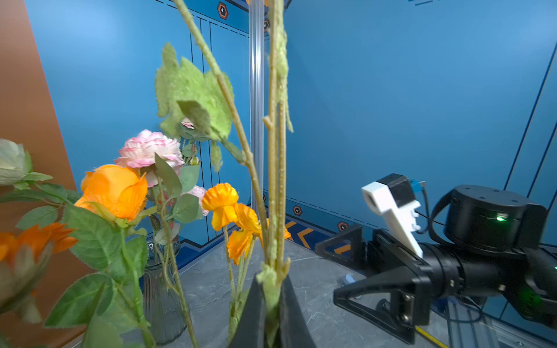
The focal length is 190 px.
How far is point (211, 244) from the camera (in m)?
0.786
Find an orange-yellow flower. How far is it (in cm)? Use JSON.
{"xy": [115, 186], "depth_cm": 19.5}
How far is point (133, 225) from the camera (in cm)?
20.5
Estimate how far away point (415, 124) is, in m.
0.533
